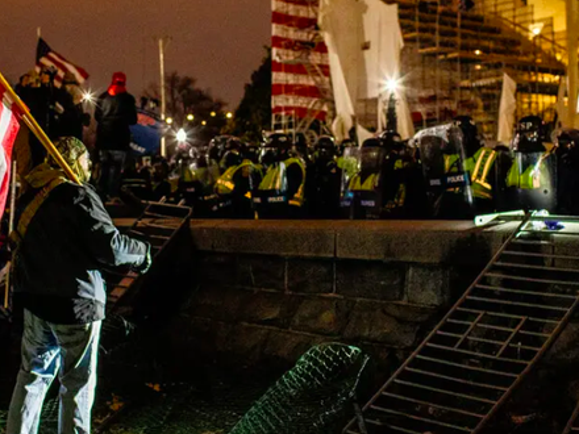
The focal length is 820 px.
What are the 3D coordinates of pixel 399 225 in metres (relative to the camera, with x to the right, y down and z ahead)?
(1.05, 0.08, 8.01)

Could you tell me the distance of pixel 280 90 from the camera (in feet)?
103

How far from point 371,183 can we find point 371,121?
19332 mm

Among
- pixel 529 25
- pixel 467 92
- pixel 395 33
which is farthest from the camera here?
pixel 529 25

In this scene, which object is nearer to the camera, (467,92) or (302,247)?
(302,247)

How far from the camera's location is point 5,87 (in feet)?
18.7

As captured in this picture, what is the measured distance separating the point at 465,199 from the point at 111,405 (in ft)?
16.2

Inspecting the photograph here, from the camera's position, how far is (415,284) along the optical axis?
24.2 feet

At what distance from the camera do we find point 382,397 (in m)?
6.83

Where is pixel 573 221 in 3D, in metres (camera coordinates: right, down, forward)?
(2.24, 0.03, 6.67)

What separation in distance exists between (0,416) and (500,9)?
1639 inches

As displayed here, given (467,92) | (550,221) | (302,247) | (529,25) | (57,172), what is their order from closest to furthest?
(57,172) → (550,221) → (302,247) → (467,92) → (529,25)

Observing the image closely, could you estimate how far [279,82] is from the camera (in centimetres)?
3140

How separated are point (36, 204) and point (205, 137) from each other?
85.0ft

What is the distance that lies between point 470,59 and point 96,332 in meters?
31.2

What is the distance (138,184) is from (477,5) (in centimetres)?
3353

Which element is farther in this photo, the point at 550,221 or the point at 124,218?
the point at 124,218

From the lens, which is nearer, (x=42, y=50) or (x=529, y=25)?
(x=42, y=50)

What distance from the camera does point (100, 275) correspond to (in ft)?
18.6

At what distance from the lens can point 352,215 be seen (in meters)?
11.5

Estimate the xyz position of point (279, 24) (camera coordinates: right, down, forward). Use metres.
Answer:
(-0.38, -7.43, 31.37)

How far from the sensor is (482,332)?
6942mm

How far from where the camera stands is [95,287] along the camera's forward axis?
218 inches
